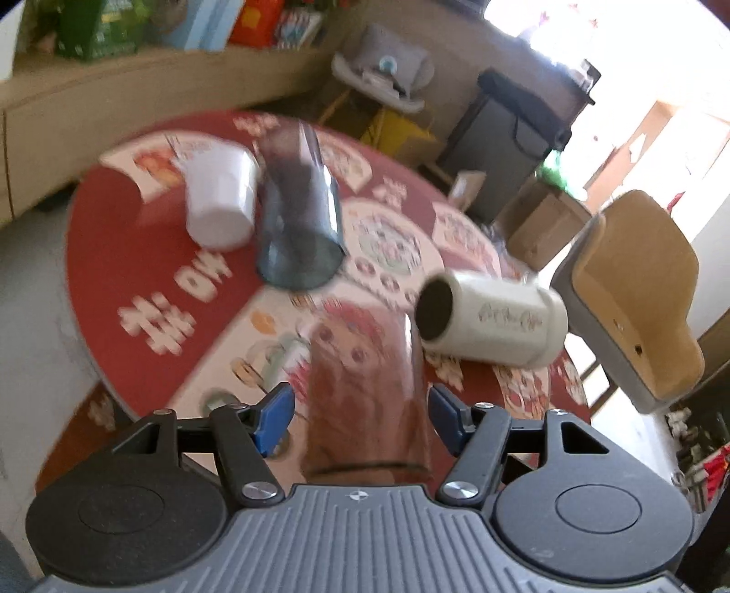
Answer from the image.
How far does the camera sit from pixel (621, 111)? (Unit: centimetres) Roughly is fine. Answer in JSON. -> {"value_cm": 241}
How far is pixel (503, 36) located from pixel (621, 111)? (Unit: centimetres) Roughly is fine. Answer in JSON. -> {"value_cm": 251}
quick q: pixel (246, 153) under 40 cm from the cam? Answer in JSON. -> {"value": true}
